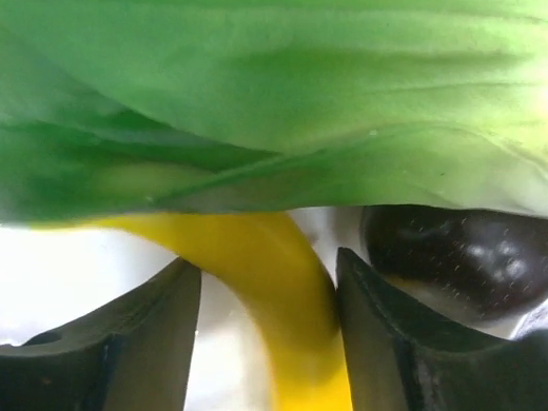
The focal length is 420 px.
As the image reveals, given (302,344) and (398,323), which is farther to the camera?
(302,344)

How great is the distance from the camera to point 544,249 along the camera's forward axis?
0.122m

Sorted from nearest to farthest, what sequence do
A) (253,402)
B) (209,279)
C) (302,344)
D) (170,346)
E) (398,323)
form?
(398,323) < (170,346) < (302,344) < (209,279) < (253,402)

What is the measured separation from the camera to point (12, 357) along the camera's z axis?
47 millimetres

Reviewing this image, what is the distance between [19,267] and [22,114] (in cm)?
5.2

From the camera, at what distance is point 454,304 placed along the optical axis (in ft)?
0.399

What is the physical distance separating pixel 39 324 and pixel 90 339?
0.090 m

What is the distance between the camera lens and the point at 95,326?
83 mm

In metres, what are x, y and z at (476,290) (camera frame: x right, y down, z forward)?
(0.059, 0.025, 0.119)

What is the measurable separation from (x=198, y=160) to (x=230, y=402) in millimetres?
109

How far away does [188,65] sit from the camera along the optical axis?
0.117 metres

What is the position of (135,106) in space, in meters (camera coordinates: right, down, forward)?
(-0.040, -0.028, 0.120)

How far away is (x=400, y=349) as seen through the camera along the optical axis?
0.224 ft

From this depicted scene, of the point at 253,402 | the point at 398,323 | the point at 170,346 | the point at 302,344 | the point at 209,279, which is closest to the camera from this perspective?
the point at 398,323

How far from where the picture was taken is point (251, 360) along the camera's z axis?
17.2 cm

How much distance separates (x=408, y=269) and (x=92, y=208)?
0.315ft

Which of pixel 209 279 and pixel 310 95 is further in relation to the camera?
pixel 209 279

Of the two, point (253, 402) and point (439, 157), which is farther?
point (253, 402)

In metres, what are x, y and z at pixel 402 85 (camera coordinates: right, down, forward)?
(0.038, -0.035, 0.121)

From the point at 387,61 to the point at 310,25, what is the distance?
0.081ft

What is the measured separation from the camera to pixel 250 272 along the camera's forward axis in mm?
132

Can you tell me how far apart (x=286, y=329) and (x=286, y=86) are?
7.7cm

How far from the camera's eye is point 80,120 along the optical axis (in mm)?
122
